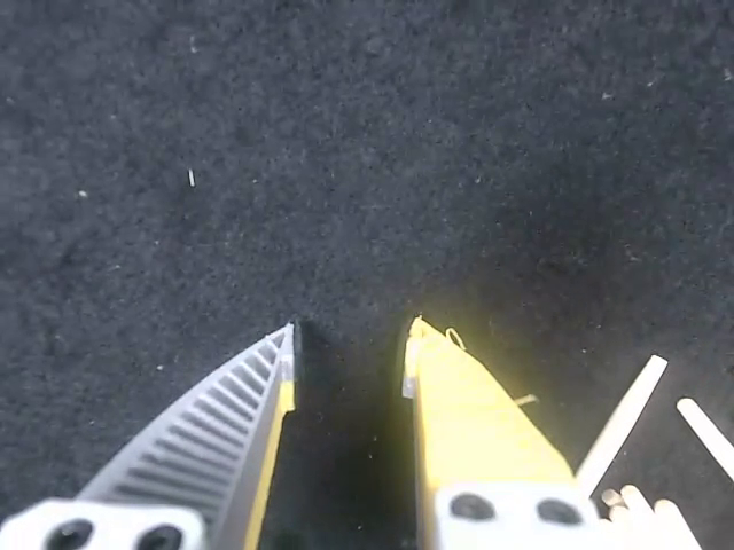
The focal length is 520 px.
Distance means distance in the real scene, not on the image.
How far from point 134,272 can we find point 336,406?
0.057 meters

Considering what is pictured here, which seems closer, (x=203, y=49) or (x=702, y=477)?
(x=203, y=49)

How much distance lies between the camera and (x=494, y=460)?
82mm

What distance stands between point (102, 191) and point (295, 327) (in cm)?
5.2

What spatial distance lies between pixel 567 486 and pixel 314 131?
8.5 cm

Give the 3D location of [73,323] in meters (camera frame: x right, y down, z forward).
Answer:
(-0.062, 0.012, 0.117)

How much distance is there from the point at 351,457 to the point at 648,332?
0.277 ft

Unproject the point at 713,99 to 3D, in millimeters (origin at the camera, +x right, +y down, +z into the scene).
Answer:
(91, -43, 131)

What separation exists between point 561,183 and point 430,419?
7.1cm

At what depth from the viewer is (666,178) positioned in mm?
132

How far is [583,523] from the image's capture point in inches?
2.73

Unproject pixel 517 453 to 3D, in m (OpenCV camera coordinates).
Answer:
(0.026, 0.030, 0.084)

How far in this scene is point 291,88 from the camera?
116 mm

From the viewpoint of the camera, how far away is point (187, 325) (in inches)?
4.58

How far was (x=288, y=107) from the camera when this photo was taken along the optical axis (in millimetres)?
117

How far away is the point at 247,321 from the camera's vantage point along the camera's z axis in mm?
118

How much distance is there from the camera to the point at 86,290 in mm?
117

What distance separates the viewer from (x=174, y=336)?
116 millimetres

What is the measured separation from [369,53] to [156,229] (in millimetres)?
62
